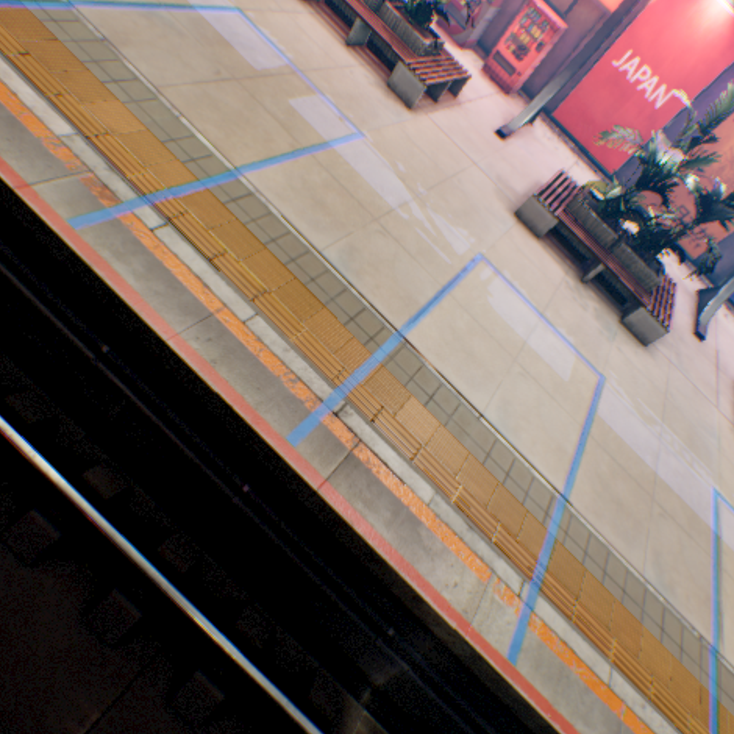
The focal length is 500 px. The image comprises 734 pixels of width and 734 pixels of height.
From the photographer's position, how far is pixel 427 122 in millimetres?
10717

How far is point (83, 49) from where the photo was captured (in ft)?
20.7

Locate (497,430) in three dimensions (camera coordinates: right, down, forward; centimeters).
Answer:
(172, 84, 653)

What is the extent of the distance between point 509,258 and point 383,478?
5827mm

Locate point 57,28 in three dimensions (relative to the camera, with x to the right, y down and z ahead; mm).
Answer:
(-3779, -4124, 6264)

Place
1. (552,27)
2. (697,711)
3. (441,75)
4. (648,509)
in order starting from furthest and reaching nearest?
1. (552,27)
2. (441,75)
3. (648,509)
4. (697,711)

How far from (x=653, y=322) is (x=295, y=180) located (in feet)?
25.1

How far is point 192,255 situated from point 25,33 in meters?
3.39

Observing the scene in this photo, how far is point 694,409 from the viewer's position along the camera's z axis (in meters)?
10.1

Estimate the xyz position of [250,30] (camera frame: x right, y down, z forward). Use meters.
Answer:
(-1.99, -5.79, 8.78)

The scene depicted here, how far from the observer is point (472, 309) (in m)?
7.75

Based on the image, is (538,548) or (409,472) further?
(538,548)

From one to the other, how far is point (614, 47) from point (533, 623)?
49.8 feet

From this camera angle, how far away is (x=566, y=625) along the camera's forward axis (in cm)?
540

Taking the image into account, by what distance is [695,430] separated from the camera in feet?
31.7

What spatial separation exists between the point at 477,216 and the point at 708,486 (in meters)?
6.43

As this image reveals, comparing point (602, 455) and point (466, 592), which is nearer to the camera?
point (466, 592)

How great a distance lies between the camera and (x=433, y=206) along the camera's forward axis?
8.87 m

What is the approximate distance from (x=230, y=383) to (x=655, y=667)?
587cm

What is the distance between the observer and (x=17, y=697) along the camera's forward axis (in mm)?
3846

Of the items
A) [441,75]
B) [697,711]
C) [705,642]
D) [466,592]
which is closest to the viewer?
[466,592]

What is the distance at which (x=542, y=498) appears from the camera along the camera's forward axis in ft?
20.7

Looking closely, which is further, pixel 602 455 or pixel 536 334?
pixel 536 334
